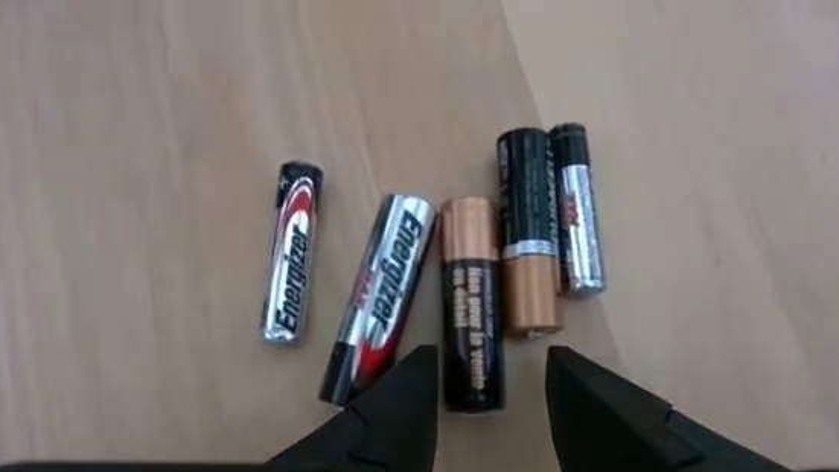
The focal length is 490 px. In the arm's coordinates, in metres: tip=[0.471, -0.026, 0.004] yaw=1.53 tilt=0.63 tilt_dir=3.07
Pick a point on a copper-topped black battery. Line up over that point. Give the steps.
Copper-topped black battery: pixel (474, 302)
Spot straight below the gripper: (496, 360)
Offset right in the picture ≈ -0.005 m
Offset up in the picture ≈ 0.012 m
Picture right, in the arm's axes = (cos(yaw), sin(yaw)) = (cos(1.53), sin(1.53)) = (0.041, 0.999)
Picture up, in the arm's axes = (-sin(yaw), cos(yaw)) = (-0.999, 0.041)
Move = offset right * picture right + offset up * picture up = -0.005 * (0.041, 0.999) + 0.012 * (-0.999, 0.041) = (-0.012, -0.005) m
New position = tip + move = (0.471, -0.026) + (-0.012, -0.005) = (0.459, -0.031) m
Distance to move = sqrt((-0.012)^2 + (-0.005)^2) = 0.013 m
Lined up already (within 0.02 m)? 0.013 < 0.02, so yes
